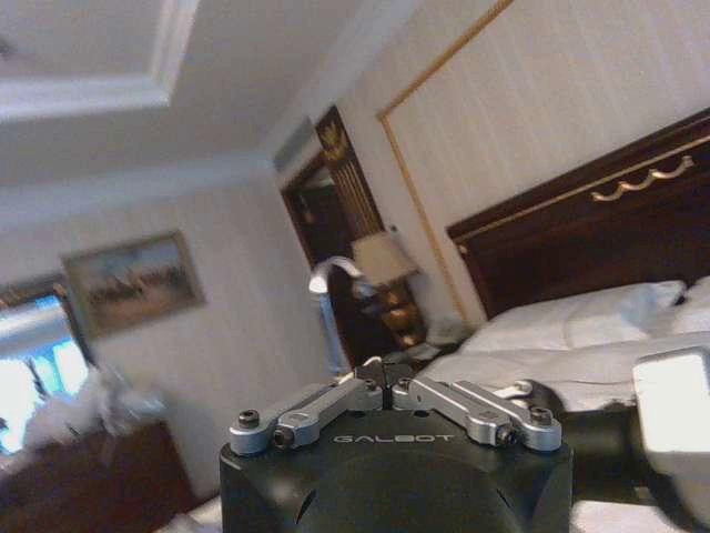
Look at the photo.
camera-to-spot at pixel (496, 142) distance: 210 cm.
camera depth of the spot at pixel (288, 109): 333 cm.
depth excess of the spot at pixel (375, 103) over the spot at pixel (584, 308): 96 cm.
